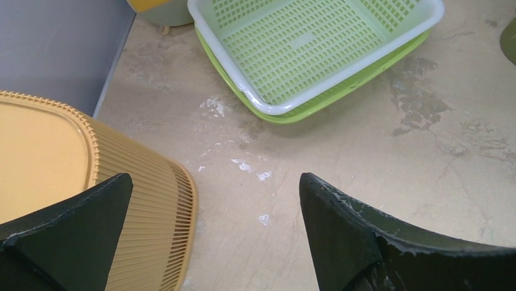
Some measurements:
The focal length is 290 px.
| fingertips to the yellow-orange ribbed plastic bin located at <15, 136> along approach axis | 5.8 cm |
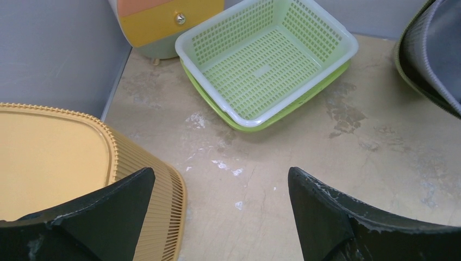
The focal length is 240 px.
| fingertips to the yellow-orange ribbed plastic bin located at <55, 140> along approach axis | 5.7 cm |
